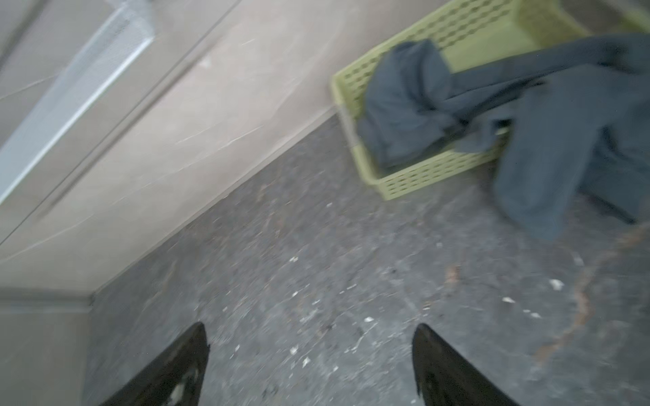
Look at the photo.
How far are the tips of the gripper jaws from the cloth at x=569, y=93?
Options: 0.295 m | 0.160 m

0.295 m

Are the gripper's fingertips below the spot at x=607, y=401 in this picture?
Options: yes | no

no

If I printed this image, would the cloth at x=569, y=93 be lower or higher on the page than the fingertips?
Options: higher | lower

higher

